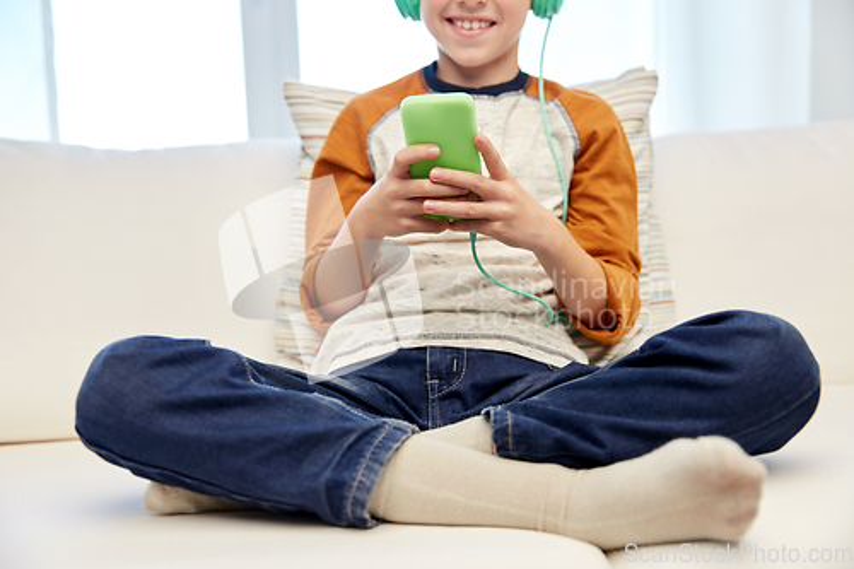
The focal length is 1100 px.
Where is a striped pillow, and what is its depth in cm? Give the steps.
Position in the image: (651, 240)
Opposite edges: (292, 219), (651, 212)
Size in pixels = √((651 − 292)² + (219 − 212)²) = 359 px
Physical size ≈ 46.0 cm
Depth = focal length × physical size ÷ size in pixels = 1100 × 46.0 ÷ 359 = 140.9 cm
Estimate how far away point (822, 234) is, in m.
1.407
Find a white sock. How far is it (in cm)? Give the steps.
Position in the image: (578, 496)
Opposite edges: (376, 489), (759, 496)
Size in pixels = √((759 − 376)² + (496 − 489)²) = 383 px
Physical size ≈ 31.0 cm
Depth = focal length × physical size ÷ size in pixels = 1100 × 31.0 ÷ 383 = 89.0 cm
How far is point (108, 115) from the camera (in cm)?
189.9
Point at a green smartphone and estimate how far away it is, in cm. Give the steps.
Position in the image: (443, 132)
Opposite edges: (431, 93), (458, 217)
Size in pixels = √((458 − 431)² + (217 − 93)²) = 127 px
Physical size ≈ 11.8 cm
Depth = focal length × physical size ÷ size in pixels = 1100 × 11.8 ÷ 127 = 102.2 cm
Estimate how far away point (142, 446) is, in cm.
92.7
